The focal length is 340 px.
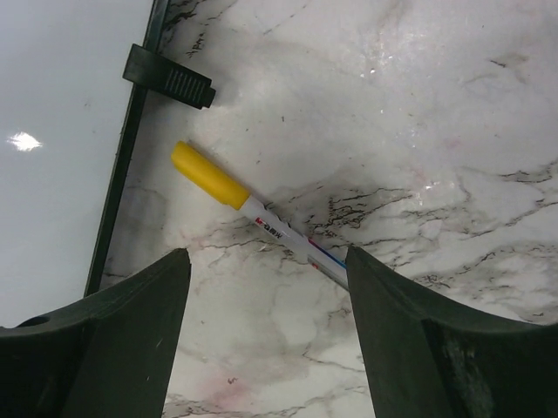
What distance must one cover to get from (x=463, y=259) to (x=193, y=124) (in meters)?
0.149

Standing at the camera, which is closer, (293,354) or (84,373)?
(84,373)

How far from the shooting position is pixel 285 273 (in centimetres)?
18.5

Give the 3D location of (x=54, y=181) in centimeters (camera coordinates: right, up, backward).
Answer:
(-9.1, 1.2, -13.6)

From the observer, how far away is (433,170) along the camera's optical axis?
15.8 centimetres

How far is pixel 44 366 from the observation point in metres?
0.057

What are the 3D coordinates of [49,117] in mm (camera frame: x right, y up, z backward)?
(-87, 35, -127)

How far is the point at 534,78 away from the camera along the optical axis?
0.466 feet

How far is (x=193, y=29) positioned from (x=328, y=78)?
6.4 cm

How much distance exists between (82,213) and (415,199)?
0.151 m

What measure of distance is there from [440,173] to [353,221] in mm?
46

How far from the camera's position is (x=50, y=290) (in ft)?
0.502

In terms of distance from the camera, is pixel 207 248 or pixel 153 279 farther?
pixel 207 248

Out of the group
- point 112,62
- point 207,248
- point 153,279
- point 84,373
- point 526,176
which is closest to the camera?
point 84,373

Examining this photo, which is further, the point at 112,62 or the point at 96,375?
the point at 112,62

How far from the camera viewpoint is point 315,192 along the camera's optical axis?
169 millimetres

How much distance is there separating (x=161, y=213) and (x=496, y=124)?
167 millimetres

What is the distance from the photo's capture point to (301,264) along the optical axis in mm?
182

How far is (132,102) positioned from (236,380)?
171 millimetres

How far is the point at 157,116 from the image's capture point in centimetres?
16.7

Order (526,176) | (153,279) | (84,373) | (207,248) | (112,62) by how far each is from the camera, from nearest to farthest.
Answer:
(84,373) < (153,279) < (112,62) < (526,176) < (207,248)

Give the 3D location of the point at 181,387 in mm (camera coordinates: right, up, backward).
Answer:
(-64, -115, -220)

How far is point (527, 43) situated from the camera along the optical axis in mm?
138
